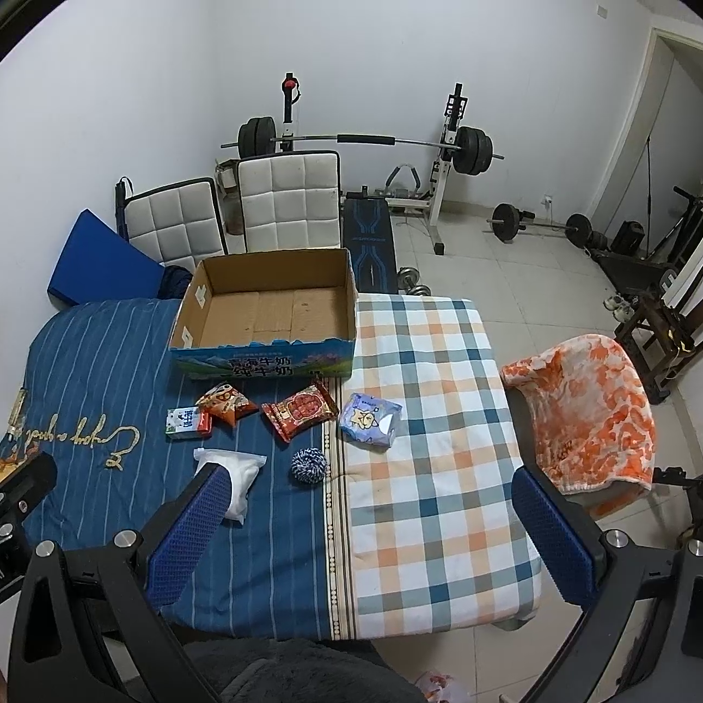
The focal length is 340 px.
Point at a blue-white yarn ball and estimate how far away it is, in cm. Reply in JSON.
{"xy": [308, 468], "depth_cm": 48.7}
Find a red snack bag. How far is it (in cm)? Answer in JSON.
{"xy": [311, 407], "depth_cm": 56.3}
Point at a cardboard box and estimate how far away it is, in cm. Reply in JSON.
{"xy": [271, 313], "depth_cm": 69.9}
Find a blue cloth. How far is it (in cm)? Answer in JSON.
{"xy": [99, 360], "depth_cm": 58.1}
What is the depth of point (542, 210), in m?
2.330
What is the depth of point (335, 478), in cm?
51.8
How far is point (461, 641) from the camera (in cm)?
85.5
